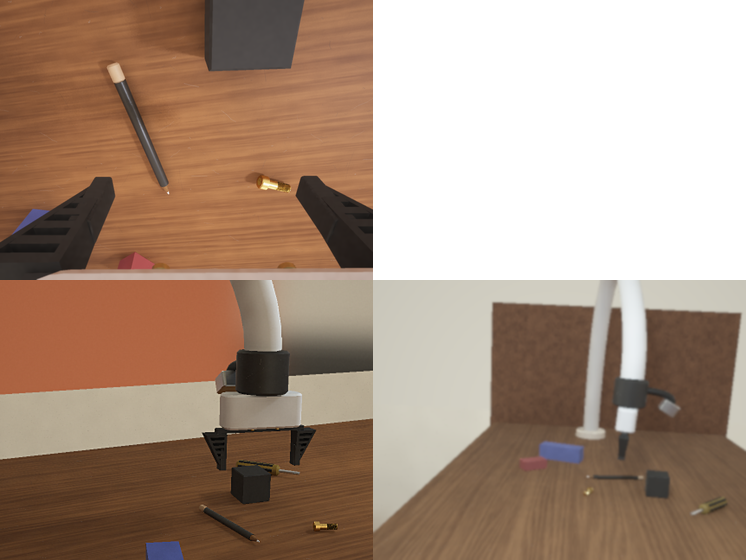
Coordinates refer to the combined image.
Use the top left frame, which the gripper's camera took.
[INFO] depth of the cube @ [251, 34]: 10.3 centimeters
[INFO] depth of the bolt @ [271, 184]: 19.2 centimeters
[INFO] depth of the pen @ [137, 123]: 16.5 centimeters
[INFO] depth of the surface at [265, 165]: 19.3 centimeters
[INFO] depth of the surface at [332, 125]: 17.3 centimeters
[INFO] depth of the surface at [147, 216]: 22.9 centimeters
